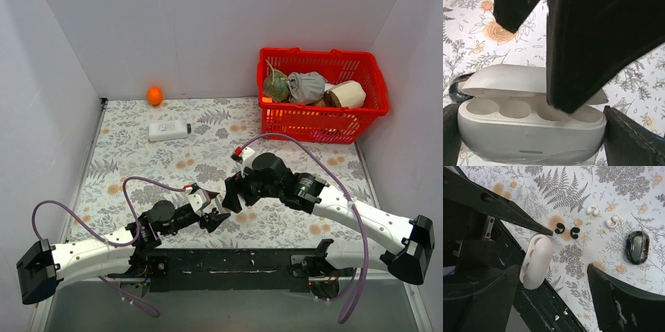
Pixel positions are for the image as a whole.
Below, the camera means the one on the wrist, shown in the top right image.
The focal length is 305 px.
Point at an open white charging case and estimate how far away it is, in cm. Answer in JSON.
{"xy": [530, 128], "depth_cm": 12.6}
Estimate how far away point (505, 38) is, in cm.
40.5
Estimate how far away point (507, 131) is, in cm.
12.7
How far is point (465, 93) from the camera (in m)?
0.132
